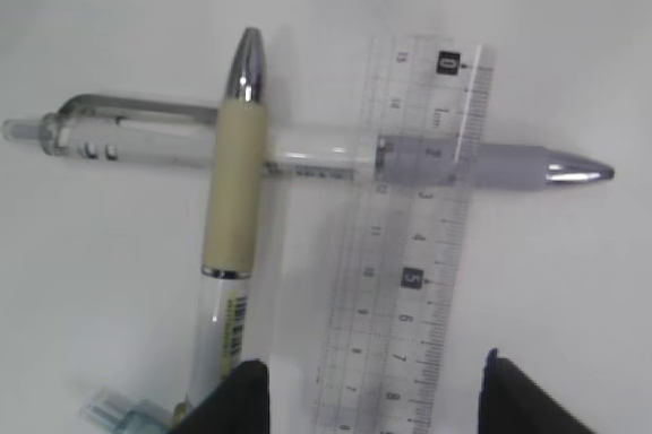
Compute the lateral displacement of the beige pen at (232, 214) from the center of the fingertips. 1.2 in to the left
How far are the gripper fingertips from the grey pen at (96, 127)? 3.7 in
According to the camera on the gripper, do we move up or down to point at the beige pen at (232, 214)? up
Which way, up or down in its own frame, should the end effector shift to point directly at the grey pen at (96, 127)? up
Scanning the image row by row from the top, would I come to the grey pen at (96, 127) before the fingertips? yes
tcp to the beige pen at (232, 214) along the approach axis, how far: 0.7 in
